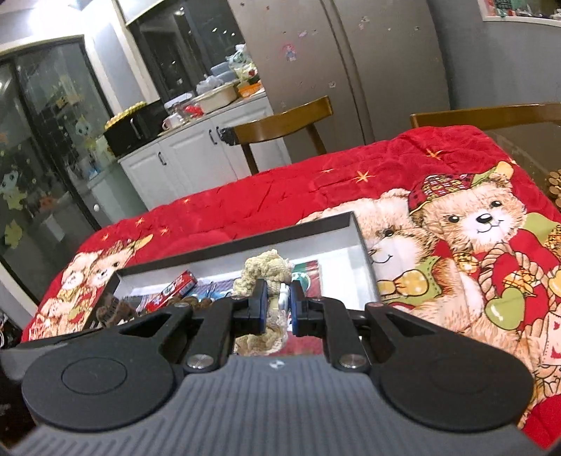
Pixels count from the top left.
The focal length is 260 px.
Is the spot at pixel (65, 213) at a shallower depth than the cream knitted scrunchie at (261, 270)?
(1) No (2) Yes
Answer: 1
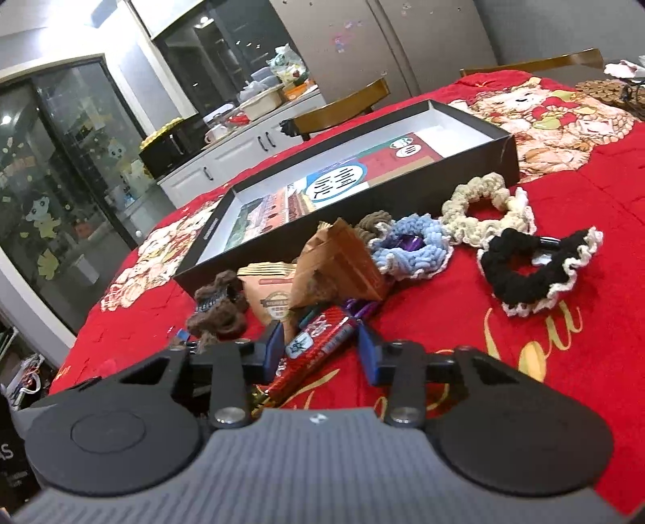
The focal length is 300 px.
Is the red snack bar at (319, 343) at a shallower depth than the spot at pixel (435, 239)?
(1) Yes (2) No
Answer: 1
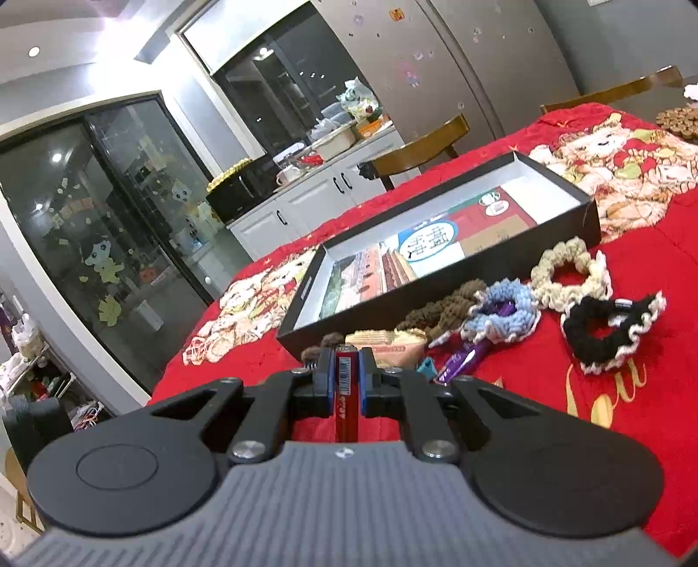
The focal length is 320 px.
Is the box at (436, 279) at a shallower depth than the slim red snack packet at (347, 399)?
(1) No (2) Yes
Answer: 1
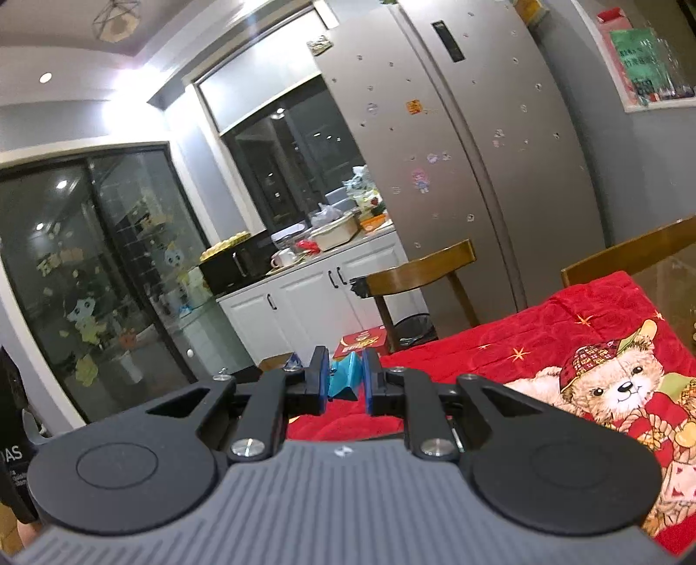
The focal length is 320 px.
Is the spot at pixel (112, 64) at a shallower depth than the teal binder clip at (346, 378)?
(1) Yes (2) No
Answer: 2
